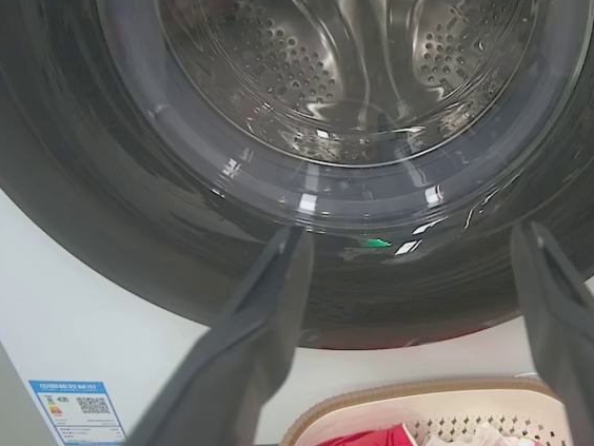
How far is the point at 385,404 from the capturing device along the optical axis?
50.3 centimetres

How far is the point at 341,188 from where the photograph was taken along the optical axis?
41.6cm

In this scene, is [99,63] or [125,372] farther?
[125,372]

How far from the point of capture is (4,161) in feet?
1.233

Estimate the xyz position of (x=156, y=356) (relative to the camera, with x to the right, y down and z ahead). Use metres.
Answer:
(-0.125, 0.121, 0.532)

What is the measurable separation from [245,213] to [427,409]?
0.872 feet

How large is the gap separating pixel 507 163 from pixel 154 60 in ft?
0.879

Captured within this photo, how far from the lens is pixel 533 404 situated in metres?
0.481

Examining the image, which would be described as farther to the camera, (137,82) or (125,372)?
(125,372)

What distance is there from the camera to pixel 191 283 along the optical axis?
1.384 ft

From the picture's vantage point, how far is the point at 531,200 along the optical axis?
0.350 metres

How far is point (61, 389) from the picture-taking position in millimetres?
579

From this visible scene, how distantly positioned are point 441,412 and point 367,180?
25.2 centimetres

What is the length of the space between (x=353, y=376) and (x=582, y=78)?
1.160ft

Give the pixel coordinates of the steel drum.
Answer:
(348, 53)

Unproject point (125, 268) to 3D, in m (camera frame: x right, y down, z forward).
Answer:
(-0.122, 0.031, 0.420)

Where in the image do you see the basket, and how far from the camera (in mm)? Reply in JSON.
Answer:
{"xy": [495, 410], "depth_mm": 498}

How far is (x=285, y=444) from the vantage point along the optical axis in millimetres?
485
